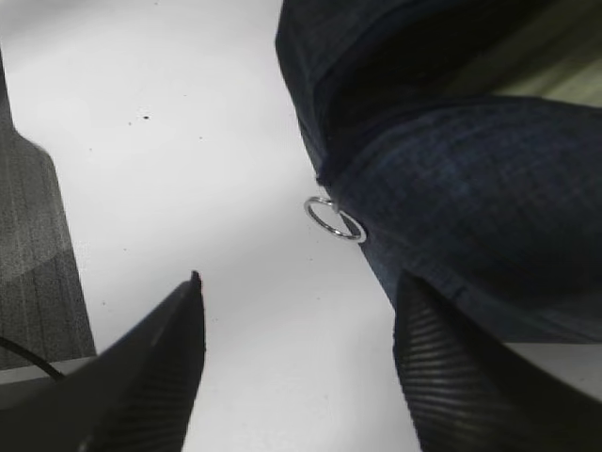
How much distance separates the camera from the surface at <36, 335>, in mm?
1286 millimetres

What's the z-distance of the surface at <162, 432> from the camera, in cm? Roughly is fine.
9 centimetres

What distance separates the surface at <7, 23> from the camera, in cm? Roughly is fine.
44 centimetres

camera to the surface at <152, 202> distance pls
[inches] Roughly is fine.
12 inches

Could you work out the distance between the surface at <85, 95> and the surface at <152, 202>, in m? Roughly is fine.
0.13 metres

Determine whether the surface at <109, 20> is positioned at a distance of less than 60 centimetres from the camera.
yes

